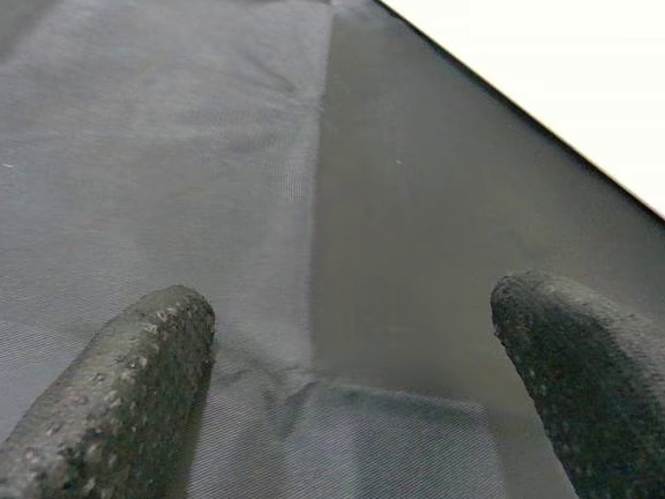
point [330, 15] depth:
258 mm
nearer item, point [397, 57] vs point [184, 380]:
point [184, 380]
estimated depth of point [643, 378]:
63 mm
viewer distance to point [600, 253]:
169 mm
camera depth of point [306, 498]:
96 mm
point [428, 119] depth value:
211 mm
